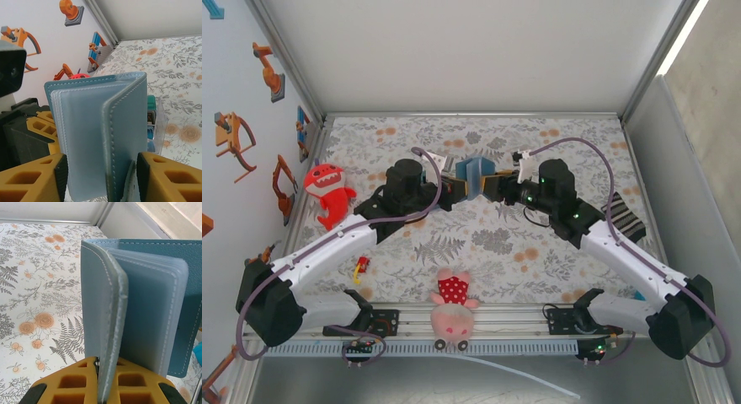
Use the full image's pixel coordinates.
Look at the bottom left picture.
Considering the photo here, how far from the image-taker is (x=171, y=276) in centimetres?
6.5

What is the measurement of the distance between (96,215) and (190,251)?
0.776m

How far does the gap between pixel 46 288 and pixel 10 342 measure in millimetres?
162

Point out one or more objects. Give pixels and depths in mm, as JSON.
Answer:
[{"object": "card holder", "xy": [142, 307], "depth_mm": 77}]

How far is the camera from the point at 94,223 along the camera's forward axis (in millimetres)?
790

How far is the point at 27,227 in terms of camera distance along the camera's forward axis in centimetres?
51.6

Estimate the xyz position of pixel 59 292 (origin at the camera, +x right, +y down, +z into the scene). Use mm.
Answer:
(-108, -28, 429)

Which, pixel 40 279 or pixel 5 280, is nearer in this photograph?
pixel 5 280

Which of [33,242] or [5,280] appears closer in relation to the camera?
[5,280]

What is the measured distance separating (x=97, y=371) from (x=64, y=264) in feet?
1.524

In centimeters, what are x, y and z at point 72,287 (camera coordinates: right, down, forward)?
(-7.8, -4.3, 46.2)

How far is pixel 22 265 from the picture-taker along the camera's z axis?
0.420 meters

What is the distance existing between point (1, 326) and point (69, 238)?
40.9cm

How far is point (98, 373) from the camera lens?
0.070 metres

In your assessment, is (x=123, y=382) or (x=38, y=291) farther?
(x=38, y=291)

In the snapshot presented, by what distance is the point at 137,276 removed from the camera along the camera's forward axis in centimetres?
7.4

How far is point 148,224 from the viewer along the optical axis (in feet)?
2.343

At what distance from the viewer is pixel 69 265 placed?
507mm
